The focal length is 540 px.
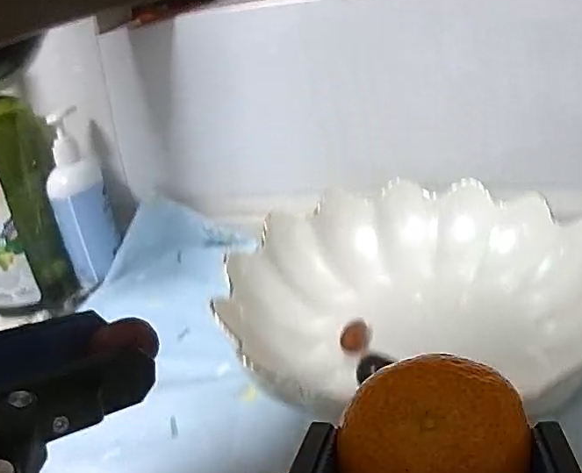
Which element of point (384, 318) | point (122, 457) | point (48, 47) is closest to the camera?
point (122, 457)

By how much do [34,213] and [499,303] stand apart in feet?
1.426

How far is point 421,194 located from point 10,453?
0.412m

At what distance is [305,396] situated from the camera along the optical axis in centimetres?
26.6

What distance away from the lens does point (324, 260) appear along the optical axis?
1.487ft

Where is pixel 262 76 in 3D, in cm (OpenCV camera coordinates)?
(-3.0, -14.2, 47.4)

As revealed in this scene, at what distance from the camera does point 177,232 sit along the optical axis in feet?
1.779

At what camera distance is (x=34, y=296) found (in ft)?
1.688

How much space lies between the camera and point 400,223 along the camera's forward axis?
46.4cm

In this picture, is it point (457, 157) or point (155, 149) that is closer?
point (457, 157)

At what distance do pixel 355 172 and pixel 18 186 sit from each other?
0.326 metres

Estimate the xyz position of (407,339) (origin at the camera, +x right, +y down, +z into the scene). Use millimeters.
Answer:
(83, 73, 375)

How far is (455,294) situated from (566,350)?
0.121 meters

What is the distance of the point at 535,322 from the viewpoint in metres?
0.355

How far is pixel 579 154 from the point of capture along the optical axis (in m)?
0.434

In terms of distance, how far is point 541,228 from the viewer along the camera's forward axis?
39.9 centimetres

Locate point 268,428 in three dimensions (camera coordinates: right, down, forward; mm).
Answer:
(-18, 120, 329)

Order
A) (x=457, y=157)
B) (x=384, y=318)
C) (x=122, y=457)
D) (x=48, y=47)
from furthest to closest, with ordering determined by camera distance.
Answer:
(x=48, y=47), (x=457, y=157), (x=384, y=318), (x=122, y=457)

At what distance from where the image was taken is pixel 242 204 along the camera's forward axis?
0.539 m

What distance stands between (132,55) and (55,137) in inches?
4.19

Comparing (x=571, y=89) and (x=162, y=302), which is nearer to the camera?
(x=571, y=89)

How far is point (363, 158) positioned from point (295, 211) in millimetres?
87
